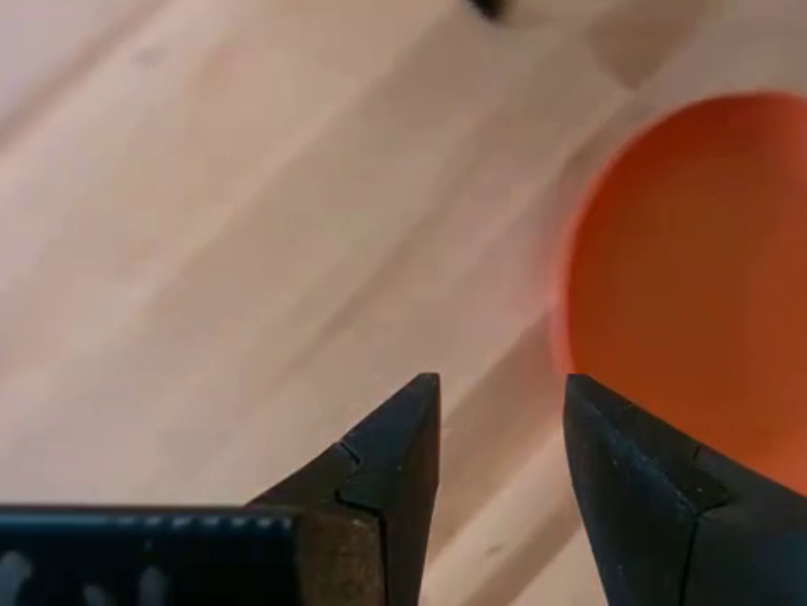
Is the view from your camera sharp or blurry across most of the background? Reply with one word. Blurry
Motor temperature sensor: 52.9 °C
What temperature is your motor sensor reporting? My motor temperature sensor reads 52.9 °C.
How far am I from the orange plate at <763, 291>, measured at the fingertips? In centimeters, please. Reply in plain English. About 22.4 centimetres.
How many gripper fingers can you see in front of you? Two fingers
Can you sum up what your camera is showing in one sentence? Two dark gripper fingers reach over a pale wooden surface, with a round orange dish partly in view on the right.
